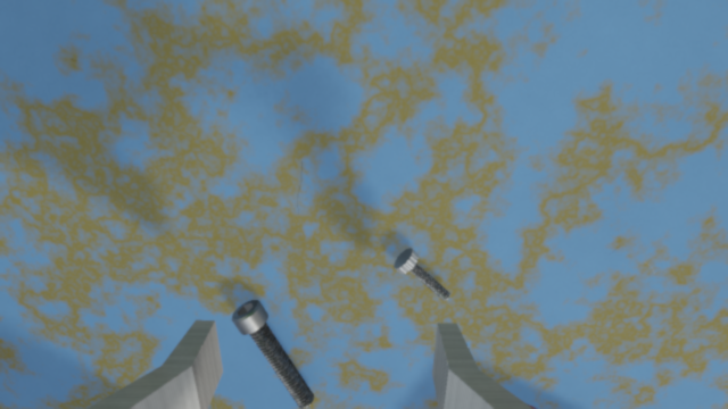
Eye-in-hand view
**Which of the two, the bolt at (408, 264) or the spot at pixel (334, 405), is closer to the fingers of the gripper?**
the bolt at (408, 264)

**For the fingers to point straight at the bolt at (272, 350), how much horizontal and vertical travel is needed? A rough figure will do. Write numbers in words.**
left by two centimetres, down by three centimetres

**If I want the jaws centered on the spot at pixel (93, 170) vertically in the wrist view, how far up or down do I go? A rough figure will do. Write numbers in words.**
up by four centimetres

